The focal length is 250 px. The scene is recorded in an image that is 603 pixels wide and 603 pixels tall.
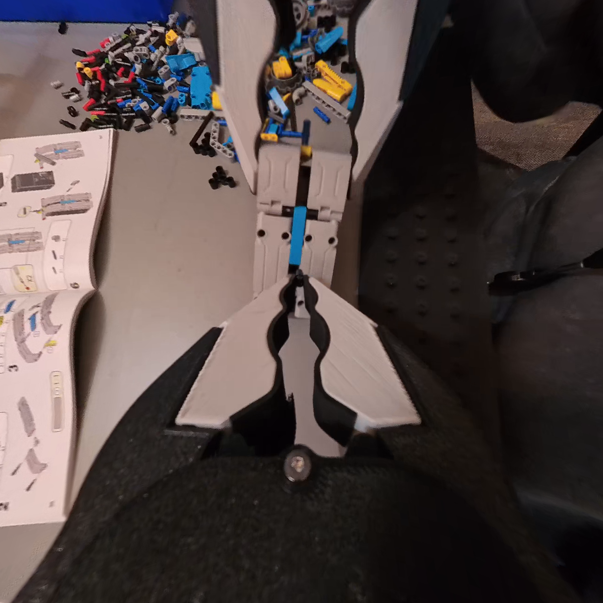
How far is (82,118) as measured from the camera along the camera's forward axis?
0.287 meters

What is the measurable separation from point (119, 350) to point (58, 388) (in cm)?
4.9

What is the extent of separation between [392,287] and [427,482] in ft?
0.565

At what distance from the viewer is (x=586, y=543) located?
0.560 feet

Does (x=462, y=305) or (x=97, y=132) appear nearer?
(x=462, y=305)

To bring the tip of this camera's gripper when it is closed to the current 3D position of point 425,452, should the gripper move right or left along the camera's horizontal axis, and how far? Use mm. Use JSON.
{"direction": "right", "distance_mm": 28}

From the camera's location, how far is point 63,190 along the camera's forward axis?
10.11 inches

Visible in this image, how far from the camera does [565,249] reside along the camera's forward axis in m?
0.195

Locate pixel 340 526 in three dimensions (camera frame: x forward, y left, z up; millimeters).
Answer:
(43, -7, -39)

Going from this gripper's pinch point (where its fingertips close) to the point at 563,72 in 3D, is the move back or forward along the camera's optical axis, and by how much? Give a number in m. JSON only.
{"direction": "forward", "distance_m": 0.065}

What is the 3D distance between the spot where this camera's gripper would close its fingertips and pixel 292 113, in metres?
0.229

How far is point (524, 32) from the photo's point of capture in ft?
0.676

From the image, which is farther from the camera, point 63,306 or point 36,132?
point 36,132

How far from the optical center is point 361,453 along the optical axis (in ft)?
0.185

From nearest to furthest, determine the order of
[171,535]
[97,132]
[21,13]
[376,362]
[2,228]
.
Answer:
[171,535]
[376,362]
[2,228]
[97,132]
[21,13]

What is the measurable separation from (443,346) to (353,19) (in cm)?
19.4

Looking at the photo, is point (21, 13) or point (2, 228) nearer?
point (2, 228)

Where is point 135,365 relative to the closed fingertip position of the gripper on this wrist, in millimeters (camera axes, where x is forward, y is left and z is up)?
(65, 143, -69)

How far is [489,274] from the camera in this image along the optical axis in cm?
26.2

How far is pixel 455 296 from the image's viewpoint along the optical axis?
7.83 inches

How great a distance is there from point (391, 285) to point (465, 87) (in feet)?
0.731

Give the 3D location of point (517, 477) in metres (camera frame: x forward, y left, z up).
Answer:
(0.191, -0.163, -0.132)

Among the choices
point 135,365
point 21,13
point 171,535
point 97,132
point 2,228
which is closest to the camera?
point 171,535

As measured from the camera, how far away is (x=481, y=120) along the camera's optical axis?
1.120 meters

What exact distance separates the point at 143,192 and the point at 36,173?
116 mm

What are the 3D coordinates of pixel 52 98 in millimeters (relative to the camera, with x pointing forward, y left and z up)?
(295, 290, 237)

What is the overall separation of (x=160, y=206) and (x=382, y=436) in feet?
0.935
